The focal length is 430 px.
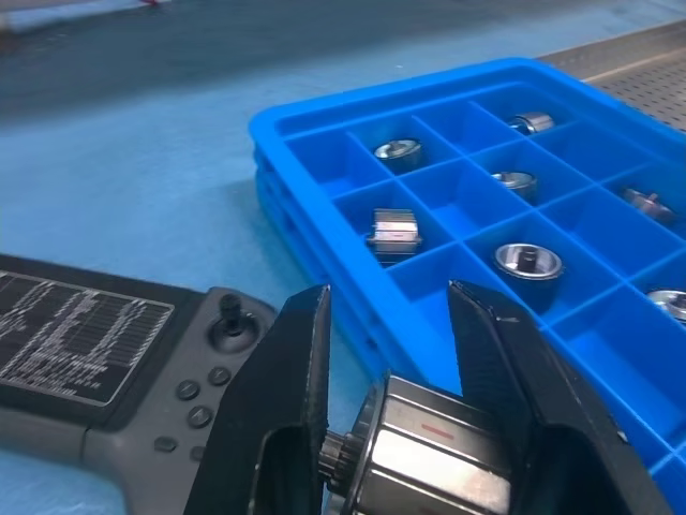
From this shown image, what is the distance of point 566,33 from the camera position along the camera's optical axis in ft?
1.63

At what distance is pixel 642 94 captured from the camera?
401 mm

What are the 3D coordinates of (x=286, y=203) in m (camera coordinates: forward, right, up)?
(0.215, -0.028, 0.027)

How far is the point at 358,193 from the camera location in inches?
8.92

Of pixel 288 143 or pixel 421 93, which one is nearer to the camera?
pixel 288 143

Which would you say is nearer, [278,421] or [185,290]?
[278,421]

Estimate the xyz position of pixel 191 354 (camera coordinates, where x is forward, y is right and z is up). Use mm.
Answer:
(163, -58, -38)

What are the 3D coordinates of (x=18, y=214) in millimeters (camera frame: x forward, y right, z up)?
(259, -200, 27)

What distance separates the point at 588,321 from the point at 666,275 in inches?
2.18

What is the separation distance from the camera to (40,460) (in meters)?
0.16

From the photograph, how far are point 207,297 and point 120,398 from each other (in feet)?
0.17

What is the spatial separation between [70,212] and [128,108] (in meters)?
0.13

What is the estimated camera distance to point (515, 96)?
12.40 inches

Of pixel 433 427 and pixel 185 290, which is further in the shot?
pixel 185 290

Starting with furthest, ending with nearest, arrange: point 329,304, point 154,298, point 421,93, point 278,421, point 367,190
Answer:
point 421,93, point 367,190, point 154,298, point 329,304, point 278,421

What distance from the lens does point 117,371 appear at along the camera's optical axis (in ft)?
0.52

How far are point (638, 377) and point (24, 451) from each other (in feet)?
0.86

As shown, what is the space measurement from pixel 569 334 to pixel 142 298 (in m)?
0.20

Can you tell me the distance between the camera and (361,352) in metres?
0.19

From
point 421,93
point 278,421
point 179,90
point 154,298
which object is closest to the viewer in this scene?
point 278,421

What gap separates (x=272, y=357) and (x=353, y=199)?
16.2 centimetres

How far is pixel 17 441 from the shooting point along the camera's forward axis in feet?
0.52

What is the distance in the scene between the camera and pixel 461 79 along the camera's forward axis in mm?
290
